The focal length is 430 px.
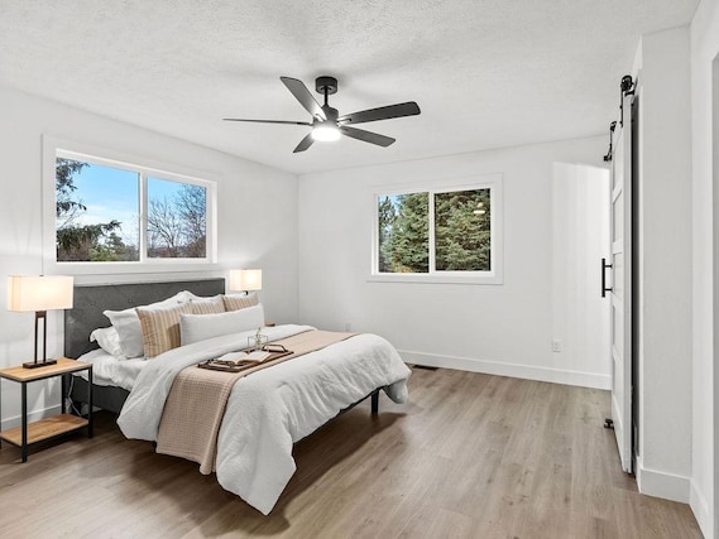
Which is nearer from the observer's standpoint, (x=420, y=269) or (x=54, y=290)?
(x=54, y=290)

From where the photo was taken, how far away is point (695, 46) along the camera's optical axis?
2.18m

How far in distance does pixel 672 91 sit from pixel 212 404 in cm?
308

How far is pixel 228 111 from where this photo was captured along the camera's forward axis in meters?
3.61

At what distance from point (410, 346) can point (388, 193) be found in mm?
1974

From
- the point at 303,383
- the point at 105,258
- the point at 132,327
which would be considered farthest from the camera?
the point at 105,258

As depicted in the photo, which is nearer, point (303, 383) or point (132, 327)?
point (303, 383)

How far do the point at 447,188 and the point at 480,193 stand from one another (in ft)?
1.29

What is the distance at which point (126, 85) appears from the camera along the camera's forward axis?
10.1 ft

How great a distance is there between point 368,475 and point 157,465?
1351mm

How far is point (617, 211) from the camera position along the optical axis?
3.04 meters

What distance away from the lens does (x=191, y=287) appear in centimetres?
444

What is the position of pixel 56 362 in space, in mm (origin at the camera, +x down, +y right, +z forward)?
(691, -2241, 3170)

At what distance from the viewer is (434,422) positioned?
11.3 ft

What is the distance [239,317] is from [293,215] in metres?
2.58

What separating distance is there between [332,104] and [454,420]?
2.74 m

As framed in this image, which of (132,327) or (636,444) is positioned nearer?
(636,444)

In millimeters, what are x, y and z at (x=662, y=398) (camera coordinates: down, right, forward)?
(701, 1649, 2319)

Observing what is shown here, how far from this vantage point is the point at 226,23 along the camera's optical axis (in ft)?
7.51

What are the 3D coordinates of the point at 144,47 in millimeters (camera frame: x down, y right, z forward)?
(-1320, -1275, 2545)

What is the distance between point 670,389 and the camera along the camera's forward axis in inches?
90.8

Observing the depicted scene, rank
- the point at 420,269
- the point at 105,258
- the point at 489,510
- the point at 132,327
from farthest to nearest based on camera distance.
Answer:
the point at 420,269
the point at 105,258
the point at 132,327
the point at 489,510

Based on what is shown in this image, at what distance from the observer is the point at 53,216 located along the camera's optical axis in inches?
134
